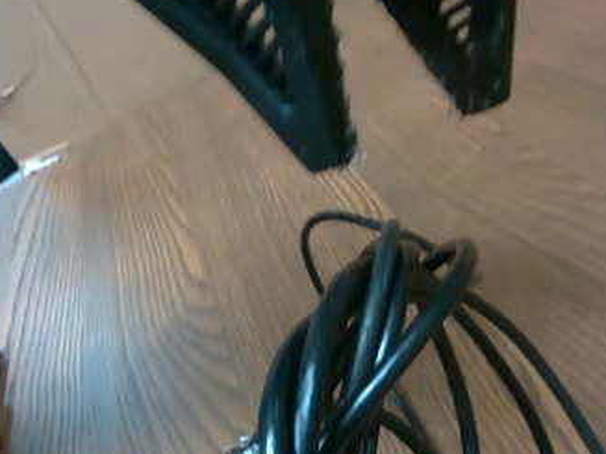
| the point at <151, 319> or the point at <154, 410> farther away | The point at <151, 319> |
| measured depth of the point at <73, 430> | 17 inches |
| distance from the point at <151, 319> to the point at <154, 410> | 4 inches |
